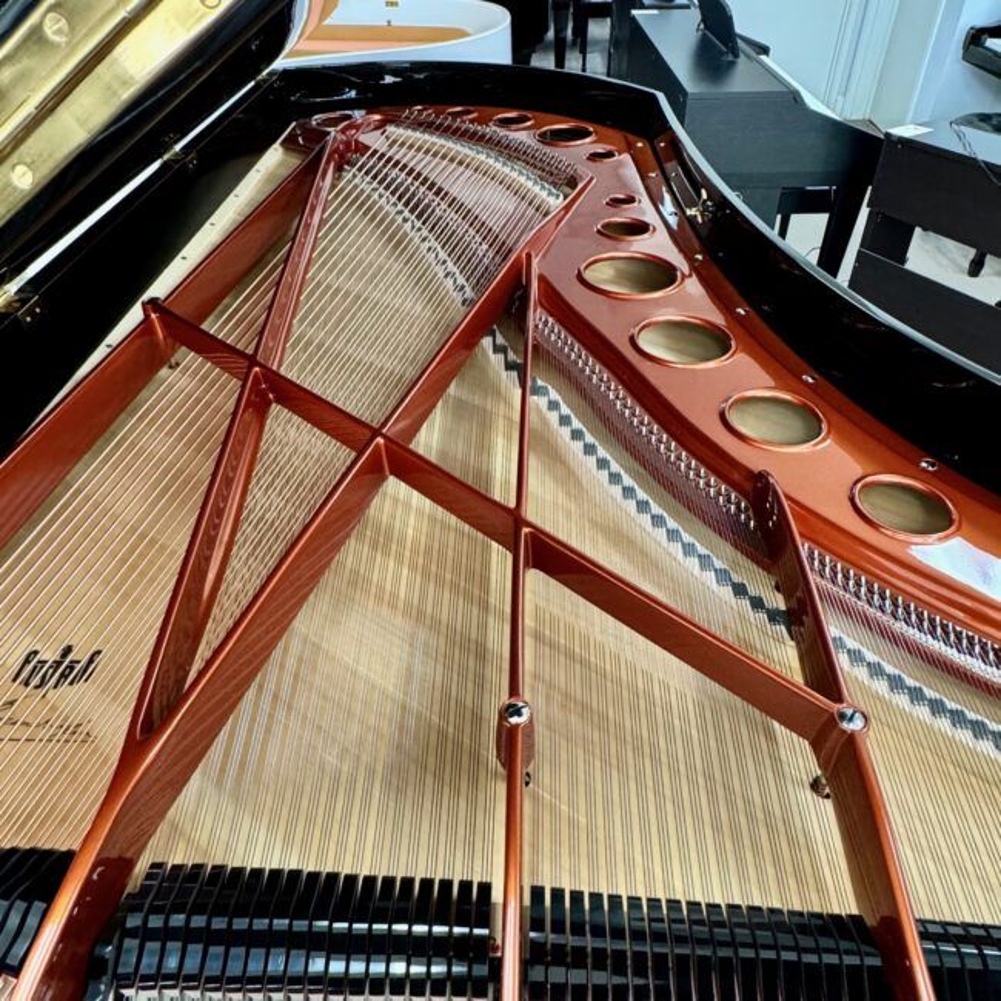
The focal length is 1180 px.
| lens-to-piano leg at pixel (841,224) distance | 13.5 ft |
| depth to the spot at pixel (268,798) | 5.6 ft |
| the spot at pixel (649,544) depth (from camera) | 7.0 ft |
